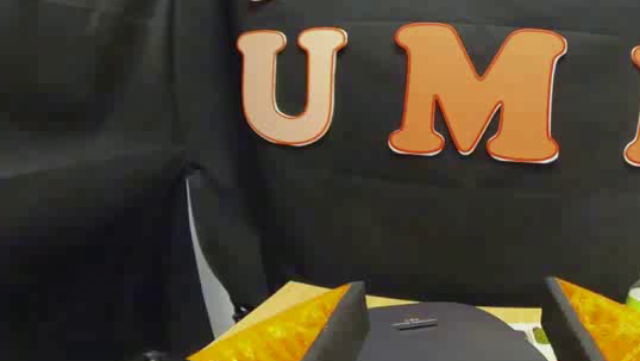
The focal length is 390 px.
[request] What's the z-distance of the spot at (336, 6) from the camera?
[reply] Roughly 81.7 centimetres from the viewpoint.
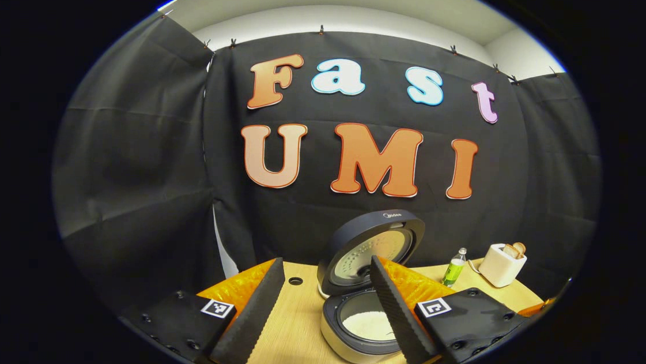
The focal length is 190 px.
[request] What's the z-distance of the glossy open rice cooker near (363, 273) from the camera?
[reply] Roughly 37.3 centimetres from the viewpoint.
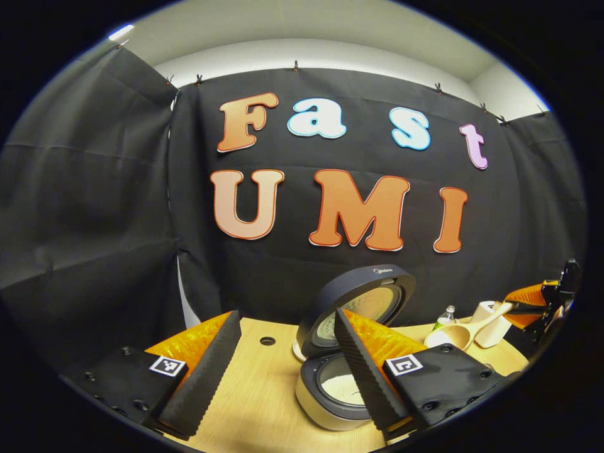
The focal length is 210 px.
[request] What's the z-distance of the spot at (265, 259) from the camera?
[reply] Roughly 81.9 centimetres from the viewpoint.
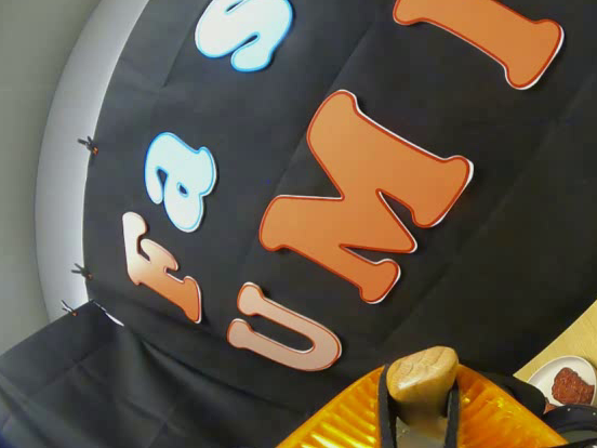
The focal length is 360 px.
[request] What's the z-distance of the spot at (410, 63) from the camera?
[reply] Roughly 48.3 centimetres from the viewpoint.
